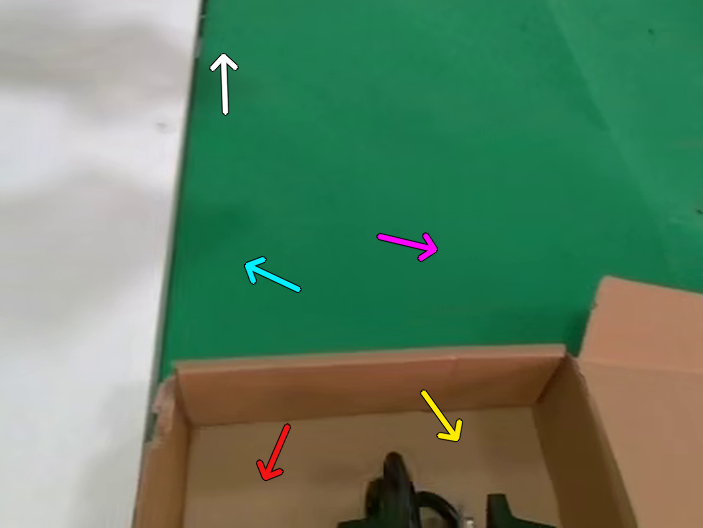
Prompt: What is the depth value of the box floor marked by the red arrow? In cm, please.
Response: 28.6

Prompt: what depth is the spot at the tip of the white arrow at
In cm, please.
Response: 46.3

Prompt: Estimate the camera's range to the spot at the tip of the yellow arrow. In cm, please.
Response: 30.5

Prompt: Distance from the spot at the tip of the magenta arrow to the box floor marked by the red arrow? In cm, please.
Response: 16.4

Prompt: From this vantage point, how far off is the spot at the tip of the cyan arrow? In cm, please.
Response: 35.7

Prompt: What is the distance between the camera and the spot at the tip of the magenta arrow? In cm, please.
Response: 37.6

